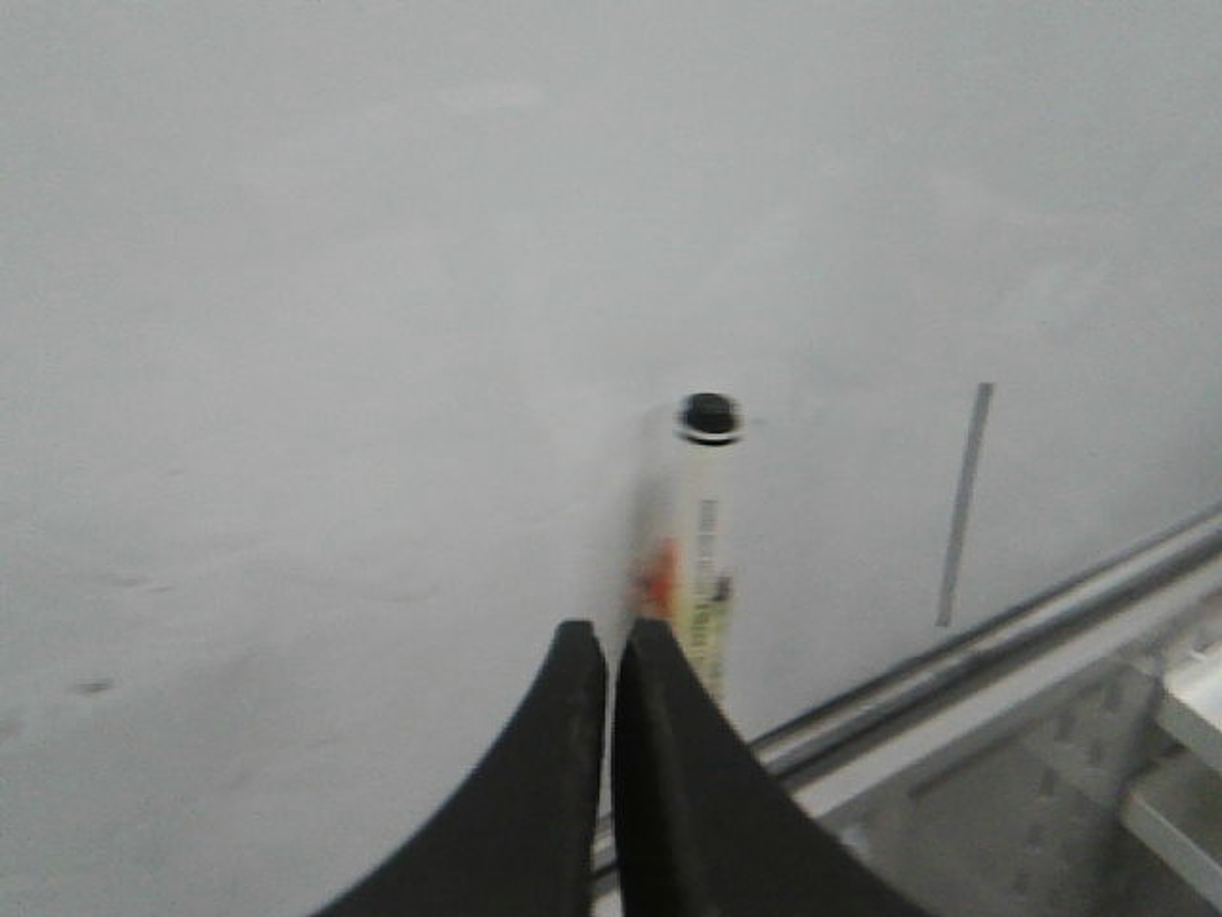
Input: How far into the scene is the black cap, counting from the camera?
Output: Depth: 23 cm.
